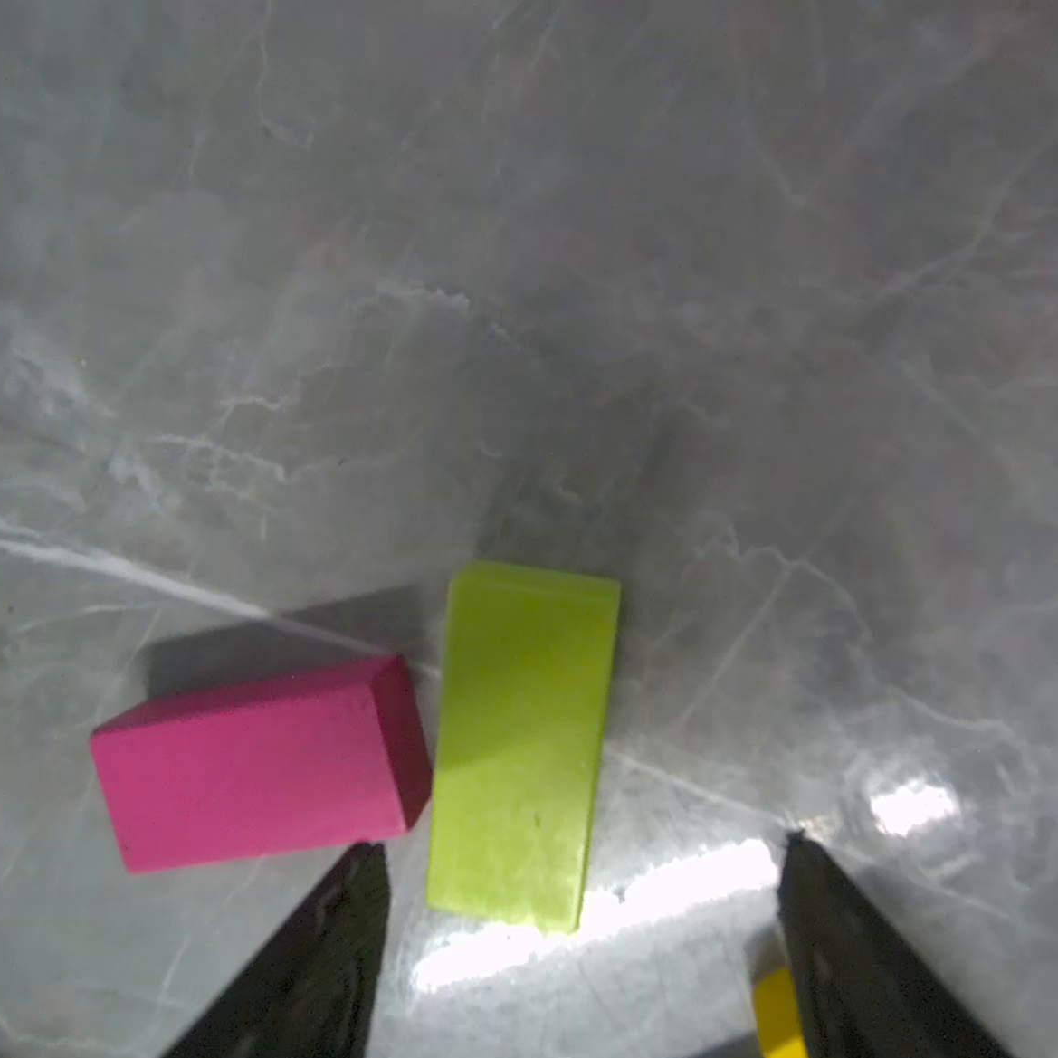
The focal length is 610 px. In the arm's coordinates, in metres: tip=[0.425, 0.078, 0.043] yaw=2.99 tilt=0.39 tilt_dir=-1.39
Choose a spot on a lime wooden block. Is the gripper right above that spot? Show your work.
Lime wooden block: pixel (529, 646)
Going straight down, the gripper lands at: (570, 826)
Gap right in the image ≈ -0.008 m
Gap up in the image ≈ 0.031 m
Image right, in the arm's axes = (cos(yaw), sin(yaw)) = (cos(2.99), sin(2.99)) = (-0.989, 0.151)
Image up, in the arm's axes = (-sin(yaw), cos(yaw)) = (-0.151, -0.989)
Move = gap right × image right + gap up × image up = -0.008 × (-0.989, 0.151) + 0.031 × (-0.151, -0.989) = (0.003, -0.032) m
New position = tip + move = (0.425, 0.078) + (0.003, -0.032) = (0.428, 0.046) m
Distance to move = √(0.003² + (-0.032)²) = 0.032 m
Lined up (within 0.02 m)? 0.032 ≥ 0.02, so no
